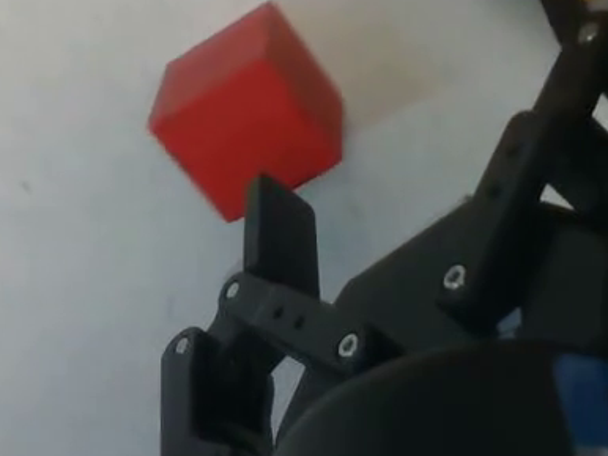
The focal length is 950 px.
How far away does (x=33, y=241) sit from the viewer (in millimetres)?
411

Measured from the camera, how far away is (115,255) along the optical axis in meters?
0.414

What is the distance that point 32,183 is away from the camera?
394 millimetres

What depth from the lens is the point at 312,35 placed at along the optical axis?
1.156 ft

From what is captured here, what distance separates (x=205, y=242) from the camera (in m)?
0.408

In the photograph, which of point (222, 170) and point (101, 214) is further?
point (101, 214)

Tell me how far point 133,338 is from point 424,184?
0.507 feet

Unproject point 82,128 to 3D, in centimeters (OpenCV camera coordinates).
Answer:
(-8.8, -4.0, 37.8)

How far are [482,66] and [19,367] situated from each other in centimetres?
25.6

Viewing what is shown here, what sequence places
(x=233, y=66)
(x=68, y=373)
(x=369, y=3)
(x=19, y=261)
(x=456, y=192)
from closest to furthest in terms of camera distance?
(x=233, y=66)
(x=369, y=3)
(x=456, y=192)
(x=19, y=261)
(x=68, y=373)

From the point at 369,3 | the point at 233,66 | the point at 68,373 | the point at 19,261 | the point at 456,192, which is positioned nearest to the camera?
the point at 233,66

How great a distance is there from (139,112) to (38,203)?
0.210 feet

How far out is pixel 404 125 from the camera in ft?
1.221

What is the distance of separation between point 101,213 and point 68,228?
0.017 m

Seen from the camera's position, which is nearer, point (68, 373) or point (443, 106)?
point (443, 106)

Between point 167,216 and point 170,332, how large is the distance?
65 mm

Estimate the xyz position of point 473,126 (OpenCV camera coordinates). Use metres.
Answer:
(0.066, -0.039, 0.371)

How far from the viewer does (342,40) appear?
0.353 m

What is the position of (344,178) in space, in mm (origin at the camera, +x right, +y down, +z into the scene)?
(16, -20, 387)

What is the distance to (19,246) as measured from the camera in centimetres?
41.3

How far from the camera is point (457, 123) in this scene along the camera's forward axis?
0.371m

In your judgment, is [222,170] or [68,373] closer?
[222,170]

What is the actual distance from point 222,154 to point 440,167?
0.329 feet
